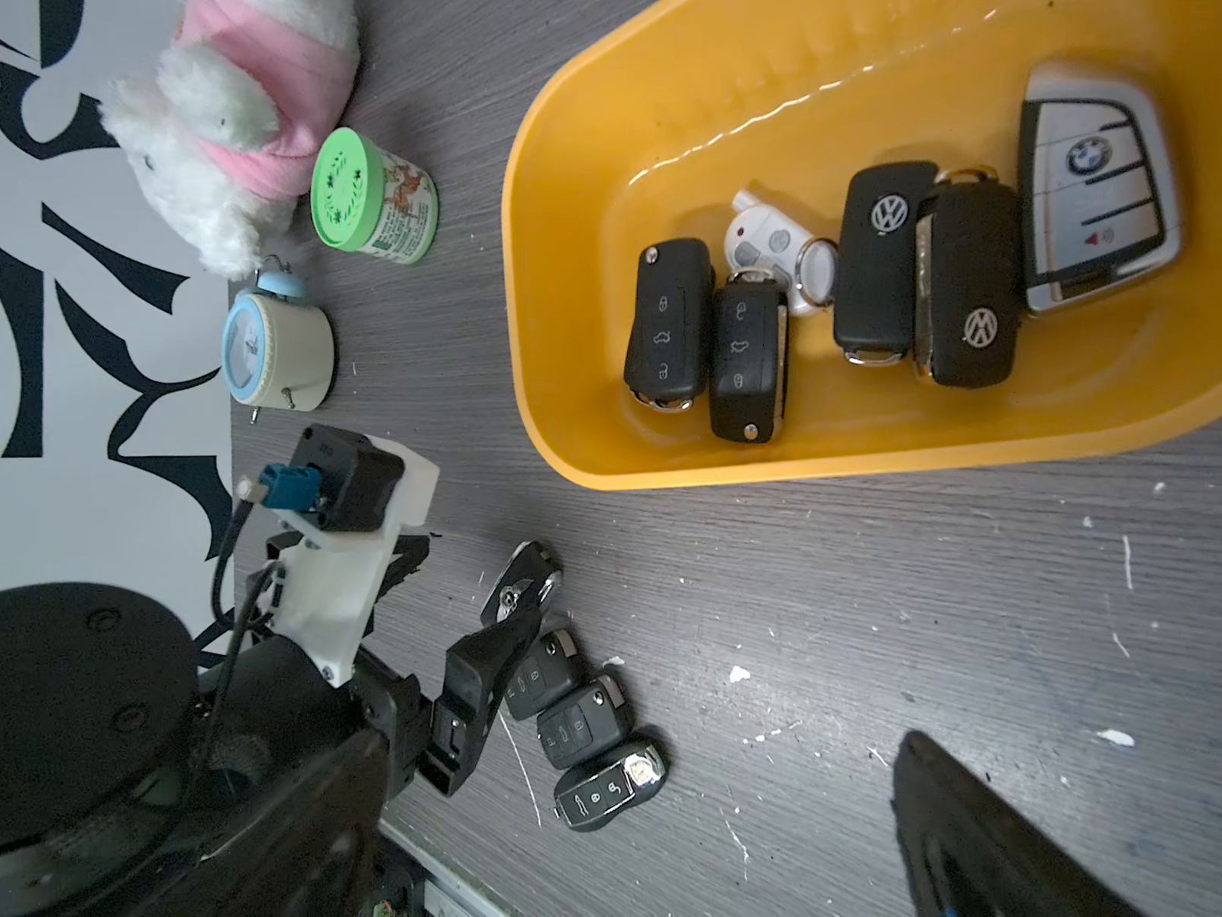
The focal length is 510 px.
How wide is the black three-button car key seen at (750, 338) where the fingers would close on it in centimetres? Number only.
3.2
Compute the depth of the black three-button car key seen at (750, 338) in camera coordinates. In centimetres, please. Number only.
21.6
